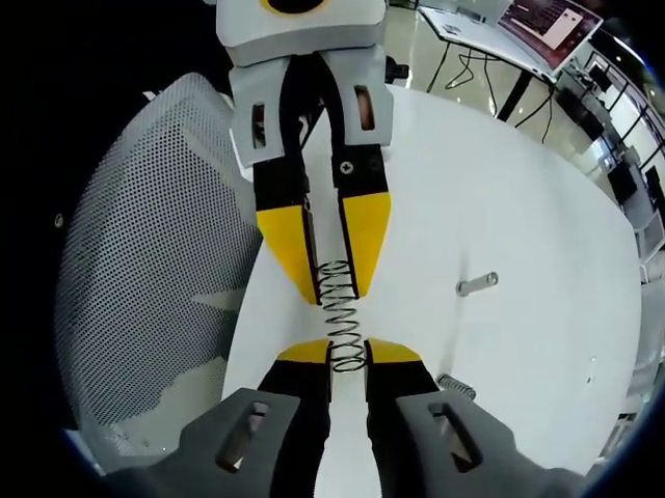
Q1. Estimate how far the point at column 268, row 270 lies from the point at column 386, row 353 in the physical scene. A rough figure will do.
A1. 162 mm

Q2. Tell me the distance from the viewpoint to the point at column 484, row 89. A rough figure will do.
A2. 740 mm

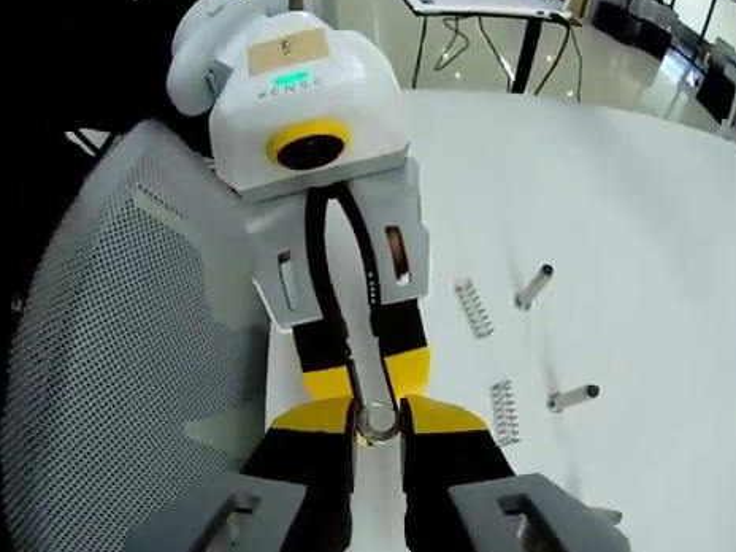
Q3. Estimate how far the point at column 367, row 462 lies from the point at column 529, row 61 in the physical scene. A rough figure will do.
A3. 850 mm

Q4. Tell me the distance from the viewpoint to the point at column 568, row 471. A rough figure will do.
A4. 200 mm

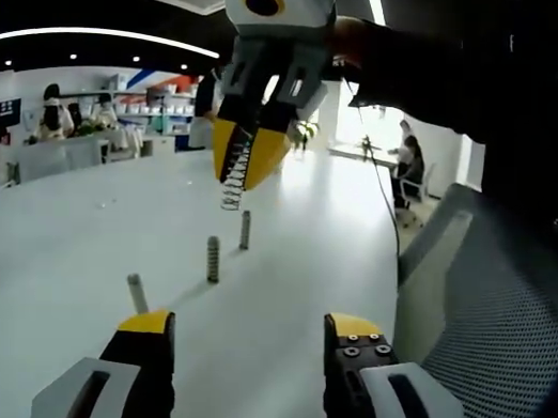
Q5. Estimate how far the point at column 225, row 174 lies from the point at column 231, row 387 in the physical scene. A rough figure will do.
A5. 167 mm

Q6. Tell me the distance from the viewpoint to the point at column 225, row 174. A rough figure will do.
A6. 165 mm

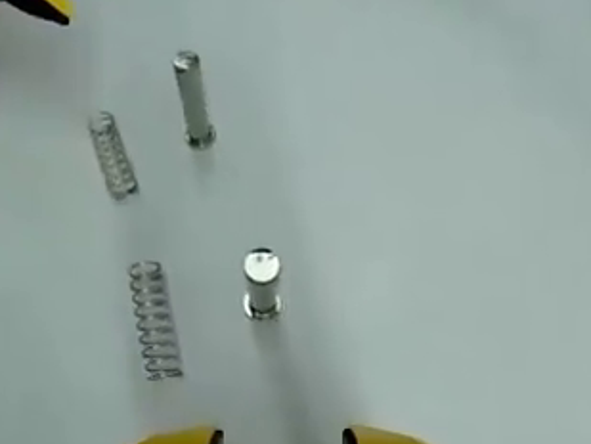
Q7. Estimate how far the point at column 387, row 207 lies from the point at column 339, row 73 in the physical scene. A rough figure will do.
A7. 95 mm

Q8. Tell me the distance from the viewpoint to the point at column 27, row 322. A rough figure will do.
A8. 162 mm

